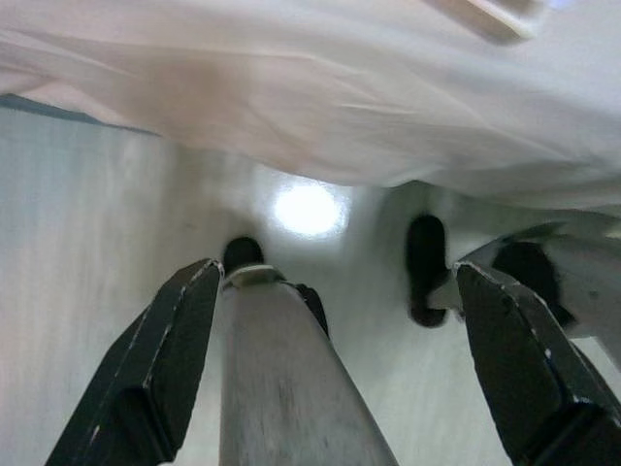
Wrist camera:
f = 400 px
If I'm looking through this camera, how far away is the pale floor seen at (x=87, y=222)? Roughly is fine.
59 cm.

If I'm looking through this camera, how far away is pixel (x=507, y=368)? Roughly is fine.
8 cm.

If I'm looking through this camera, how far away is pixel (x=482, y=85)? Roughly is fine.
21 cm.

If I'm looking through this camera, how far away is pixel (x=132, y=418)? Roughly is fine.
7 cm.

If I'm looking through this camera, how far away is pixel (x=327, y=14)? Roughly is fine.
19 cm.

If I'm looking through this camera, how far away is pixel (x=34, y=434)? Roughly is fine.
63 cm.

